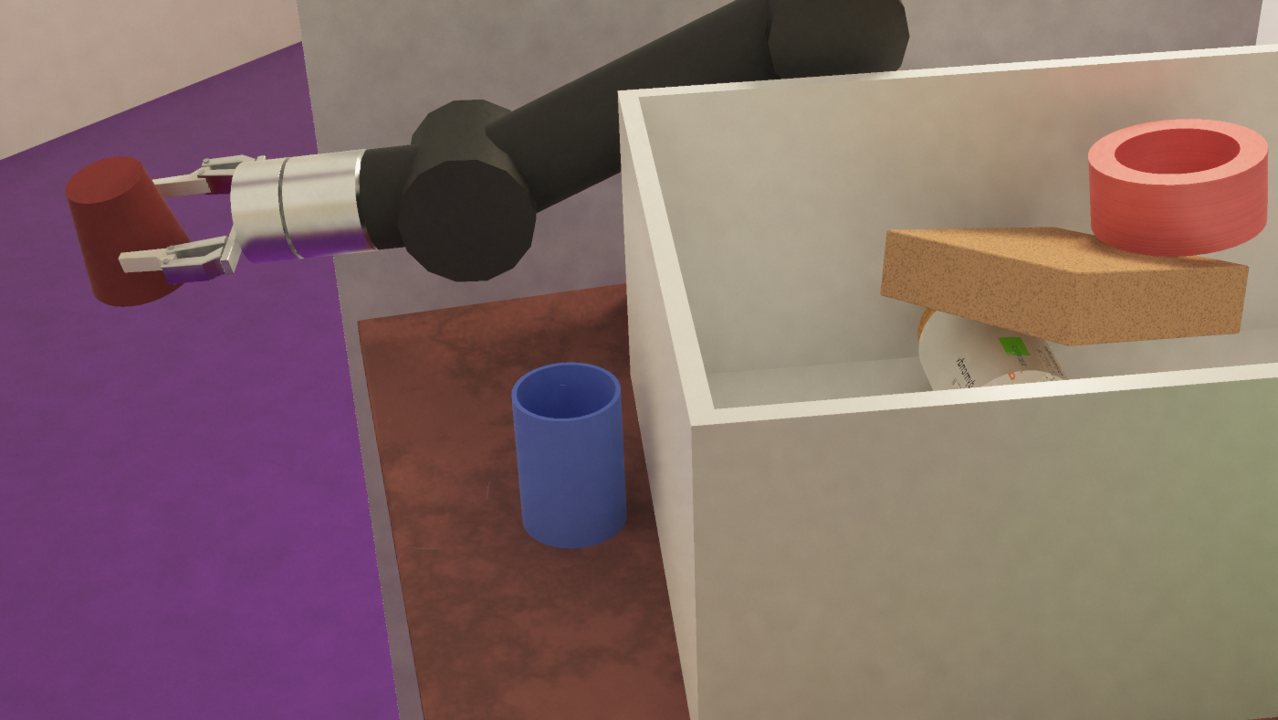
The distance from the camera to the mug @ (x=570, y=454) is 1.057 m.
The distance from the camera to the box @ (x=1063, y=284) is 0.999 m.
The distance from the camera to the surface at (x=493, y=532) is 1.111 m.
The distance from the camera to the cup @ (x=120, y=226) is 1.243 m.
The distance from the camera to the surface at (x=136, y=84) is 4.058 m.
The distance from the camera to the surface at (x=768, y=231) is 1.202 m.
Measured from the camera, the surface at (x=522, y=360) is 1.288 m away.
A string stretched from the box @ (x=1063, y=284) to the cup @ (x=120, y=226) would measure 0.659 m.
